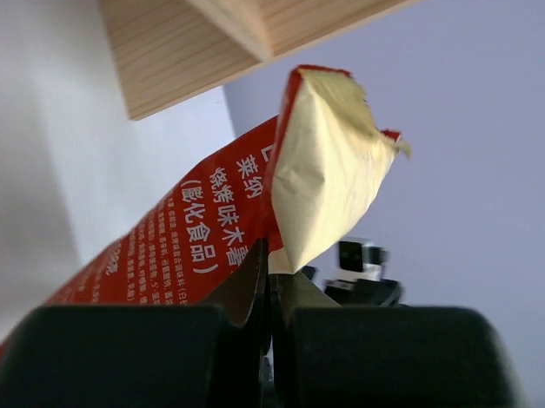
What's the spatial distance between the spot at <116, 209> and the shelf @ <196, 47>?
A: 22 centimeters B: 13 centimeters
A

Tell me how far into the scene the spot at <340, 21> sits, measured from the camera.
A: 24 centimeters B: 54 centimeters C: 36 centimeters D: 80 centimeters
C

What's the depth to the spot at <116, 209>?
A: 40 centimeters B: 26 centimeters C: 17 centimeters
A

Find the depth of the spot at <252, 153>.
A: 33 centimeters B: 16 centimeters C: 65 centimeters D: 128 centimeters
B

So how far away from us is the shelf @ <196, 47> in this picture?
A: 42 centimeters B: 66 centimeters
A

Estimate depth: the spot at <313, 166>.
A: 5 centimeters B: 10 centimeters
B

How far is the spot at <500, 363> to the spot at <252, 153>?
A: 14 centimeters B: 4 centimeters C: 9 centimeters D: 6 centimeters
A

